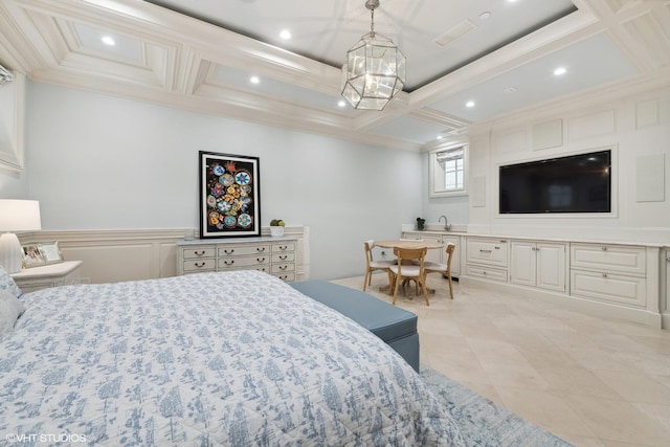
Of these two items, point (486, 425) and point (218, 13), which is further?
point (218, 13)

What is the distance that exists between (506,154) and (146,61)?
5.07 m

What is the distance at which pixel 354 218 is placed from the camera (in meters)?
5.21

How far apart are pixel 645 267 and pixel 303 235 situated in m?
4.12

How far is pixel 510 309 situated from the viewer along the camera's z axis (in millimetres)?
3428

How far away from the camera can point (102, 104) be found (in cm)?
317

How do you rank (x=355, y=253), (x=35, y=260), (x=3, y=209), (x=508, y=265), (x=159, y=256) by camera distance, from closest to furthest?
1. (x=3, y=209)
2. (x=35, y=260)
3. (x=159, y=256)
4. (x=508, y=265)
5. (x=355, y=253)

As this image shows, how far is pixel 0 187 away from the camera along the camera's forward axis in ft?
7.82

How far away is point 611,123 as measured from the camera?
3.50 m

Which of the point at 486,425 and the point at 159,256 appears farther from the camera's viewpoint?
the point at 159,256

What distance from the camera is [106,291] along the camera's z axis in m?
1.73

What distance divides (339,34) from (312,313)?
8.68 feet

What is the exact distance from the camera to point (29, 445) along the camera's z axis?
22.7 inches

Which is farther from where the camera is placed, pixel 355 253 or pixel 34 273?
pixel 355 253

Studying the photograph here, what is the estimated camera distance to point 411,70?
3373 millimetres

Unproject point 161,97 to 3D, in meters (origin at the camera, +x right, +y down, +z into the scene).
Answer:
(-2.13, -1.55, 3.45)

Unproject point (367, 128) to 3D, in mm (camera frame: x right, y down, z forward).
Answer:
(561, -1621, 4773)

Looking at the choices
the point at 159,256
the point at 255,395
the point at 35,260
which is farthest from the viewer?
the point at 159,256

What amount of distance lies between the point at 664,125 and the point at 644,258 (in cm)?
153

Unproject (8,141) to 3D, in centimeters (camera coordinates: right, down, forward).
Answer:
(-293, -73, 252)

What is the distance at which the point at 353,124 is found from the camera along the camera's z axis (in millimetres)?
4844

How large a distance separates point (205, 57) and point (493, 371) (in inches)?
146

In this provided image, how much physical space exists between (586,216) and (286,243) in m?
3.99
